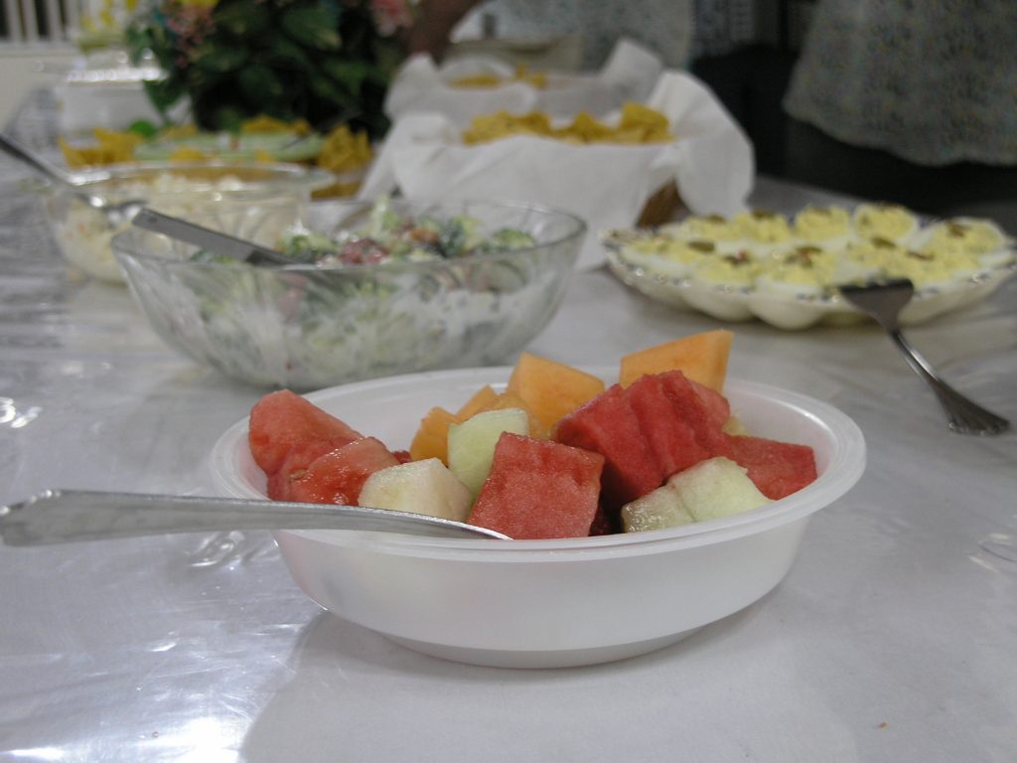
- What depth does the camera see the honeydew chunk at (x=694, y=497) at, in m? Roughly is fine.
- 0.61 m.
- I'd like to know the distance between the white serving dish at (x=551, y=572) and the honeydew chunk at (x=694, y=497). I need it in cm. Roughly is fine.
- 7 cm.
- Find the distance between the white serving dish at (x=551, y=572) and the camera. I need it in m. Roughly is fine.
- 0.58 m.
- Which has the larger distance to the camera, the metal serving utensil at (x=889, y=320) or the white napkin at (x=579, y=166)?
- The white napkin.
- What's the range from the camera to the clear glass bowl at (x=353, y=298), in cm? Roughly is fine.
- 83 cm.
